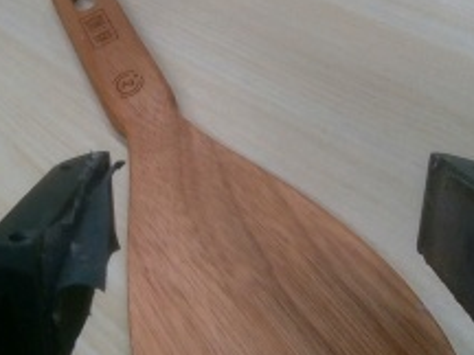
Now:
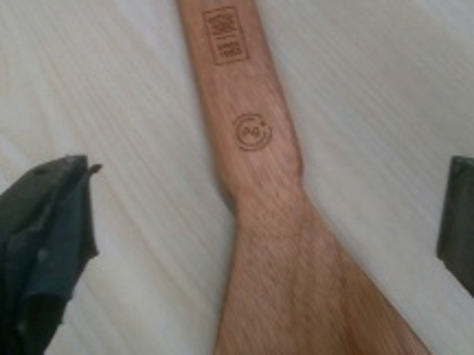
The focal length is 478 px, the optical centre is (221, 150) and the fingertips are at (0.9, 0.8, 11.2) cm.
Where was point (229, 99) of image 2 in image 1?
[108, 67]
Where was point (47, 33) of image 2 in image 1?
out of view
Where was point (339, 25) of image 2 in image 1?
[189, 2]
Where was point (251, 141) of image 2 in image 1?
[128, 89]
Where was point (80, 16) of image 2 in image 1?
out of view
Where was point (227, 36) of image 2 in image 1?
[99, 28]
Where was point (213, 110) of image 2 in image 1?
[98, 79]
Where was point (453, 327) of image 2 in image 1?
[324, 179]
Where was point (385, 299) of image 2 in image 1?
[254, 164]
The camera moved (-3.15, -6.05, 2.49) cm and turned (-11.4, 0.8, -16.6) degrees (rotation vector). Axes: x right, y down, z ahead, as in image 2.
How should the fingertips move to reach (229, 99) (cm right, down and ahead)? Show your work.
In image 1: (108, 67)
Lens distortion: small
Without the rotation = (108, 67) rotated by (11.4, -0.8, 16.6) degrees = (138, -68)
Disparity in y = -68 − 99 = -167 px
Pixels from centre = -68 − 150 = -218 px
Depth = (focal length × move down − pixels from centre × move ahead) / disparity = (478 × (-6.05) − (-218) × 2.49) / (-167) = (-2891.9 − (-542.82)) / (-167) = -2349.08 / (-167) = 14.1 cm
Right of the camera = (x − centre x) × depth / focal length = (229 − 221) × 14.1 / 478 = 0.2 cm
Down from the camera = (y − centre y) × depth / focal length = (99 − 150) × 14.1 / 478 = -1.5 cm
From the fingertips = (right, down, depth) − fingertips = (0.2, -1.5, 14.1) − (0.9, 0.8, 11.2) = (-0.7, -2.3, 2.9) cm
Would the fingertips close on that exact spot? no
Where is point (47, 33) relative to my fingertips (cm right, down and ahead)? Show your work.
In image 1: out of view, so can't triangulate
Depth by eye ≈ 16.2 cm
Right of the camera = (x − centre x) × depth / focal length = (47 − 221) × 16.2 / 478 = -5.9 cm
Down from the camera = (y − centre y) × depth / focal length = (33 − 150) × 16.2 / 478 = -4.0 cm
From the fingertips = (right, down, depth) − fingertips = (-5.9, -4.0, 16.2) − (0.9, 0.8, 11.2) = (-6.8, -4.8, 5.0) cm
Would the fingertips close on that exact spot? no
